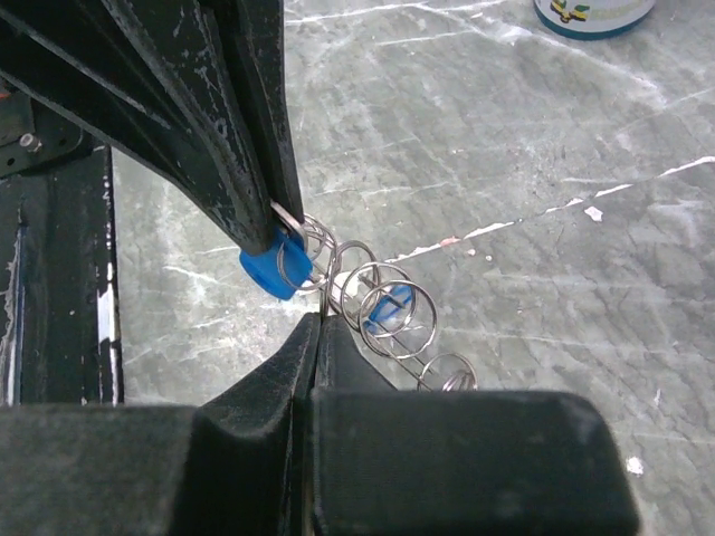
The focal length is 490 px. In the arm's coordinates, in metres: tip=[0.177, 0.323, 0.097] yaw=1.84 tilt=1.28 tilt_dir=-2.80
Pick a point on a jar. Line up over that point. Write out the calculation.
Jar: pixel (593, 25)
Spot straight below the gripper: (375, 376)
Gap right in the picture ~ 0.124 m
Gap up in the picture ~ 0.178 m
Picture right, in the arm's axes = (cos(yaw), sin(yaw)) = (cos(1.84), sin(1.84)) = (-0.266, 0.964)
Picture up, in the arm's axes = (-sin(yaw), cos(yaw)) = (-0.964, -0.266)
Move = gap right * picture right + gap up * picture up = 0.124 * (-0.266, 0.964) + 0.178 * (-0.964, -0.266) = (-0.205, 0.072) m
Target = tip + move = (0.177, 0.323) + (-0.205, 0.072) = (-0.028, 0.395) m
Length of the move = sqrt((-0.205)**2 + 0.072**2) = 0.217 m
Lined up to begin with (within 0.02 m)? 0.217 >= 0.02, so no
